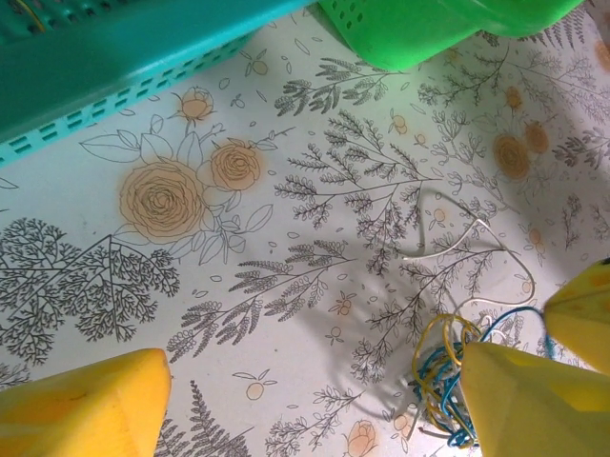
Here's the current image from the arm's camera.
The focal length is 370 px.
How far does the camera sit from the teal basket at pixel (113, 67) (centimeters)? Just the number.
8.1

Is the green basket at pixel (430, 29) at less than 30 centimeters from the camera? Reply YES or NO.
YES

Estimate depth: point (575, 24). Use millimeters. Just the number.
375

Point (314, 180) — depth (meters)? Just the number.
0.217

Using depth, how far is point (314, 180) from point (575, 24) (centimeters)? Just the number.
35.9

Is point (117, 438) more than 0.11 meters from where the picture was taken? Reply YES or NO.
NO

